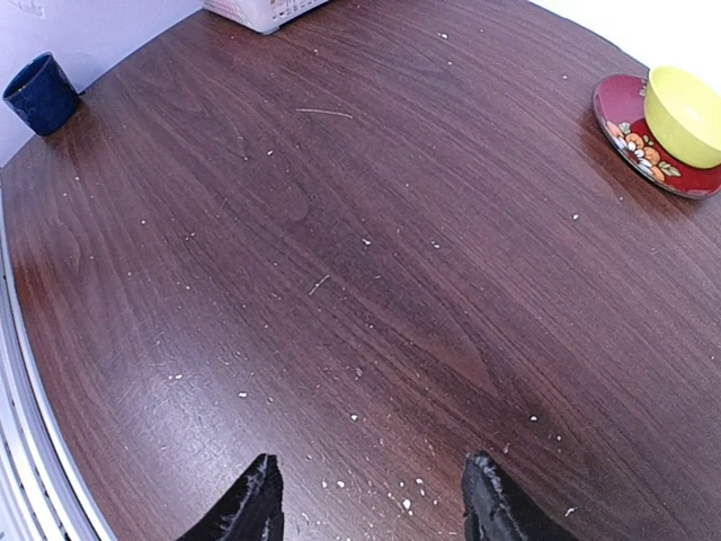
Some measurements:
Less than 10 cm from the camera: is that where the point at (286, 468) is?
no

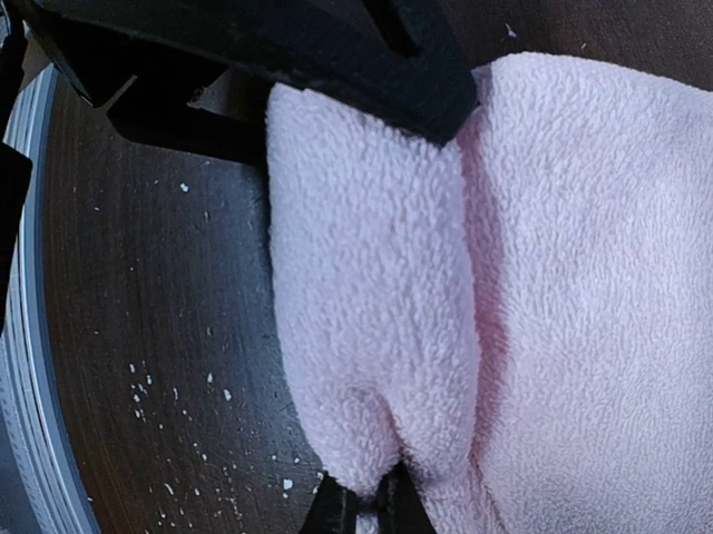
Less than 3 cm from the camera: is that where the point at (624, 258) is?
no

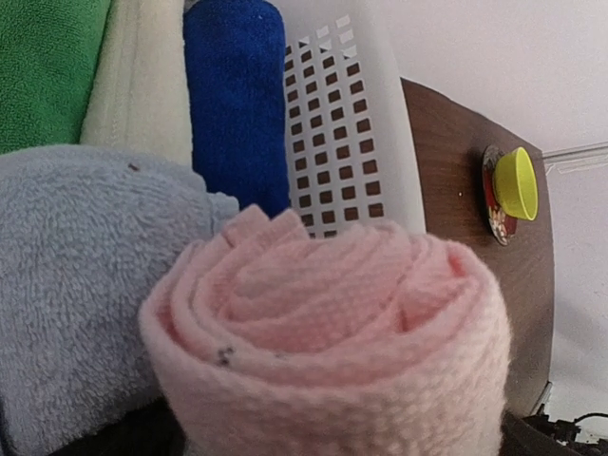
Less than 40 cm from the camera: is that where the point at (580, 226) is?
no

